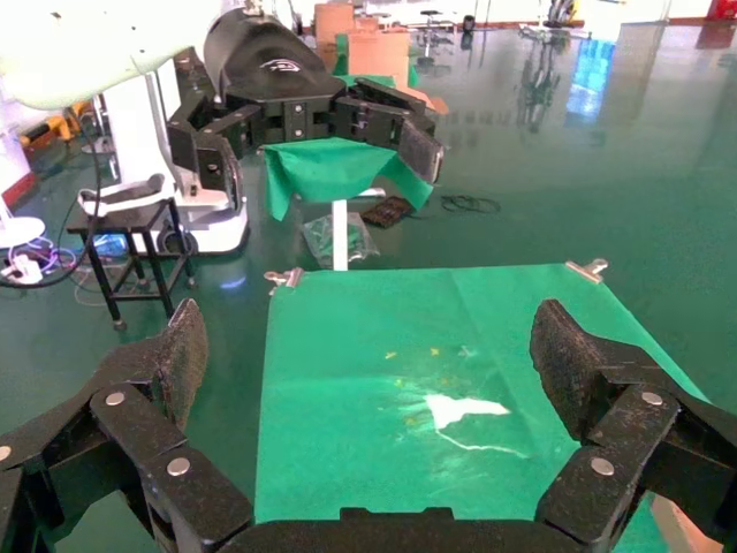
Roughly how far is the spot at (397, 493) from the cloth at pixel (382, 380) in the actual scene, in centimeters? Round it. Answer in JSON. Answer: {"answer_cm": 17}
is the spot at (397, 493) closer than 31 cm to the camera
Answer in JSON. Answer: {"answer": false}
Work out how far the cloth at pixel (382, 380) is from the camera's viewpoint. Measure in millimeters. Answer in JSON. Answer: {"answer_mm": 688}
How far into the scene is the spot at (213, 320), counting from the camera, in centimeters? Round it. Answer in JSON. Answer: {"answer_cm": 184}
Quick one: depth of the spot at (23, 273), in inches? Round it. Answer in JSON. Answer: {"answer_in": 82}
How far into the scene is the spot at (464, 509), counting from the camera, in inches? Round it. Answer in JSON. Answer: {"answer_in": 21}
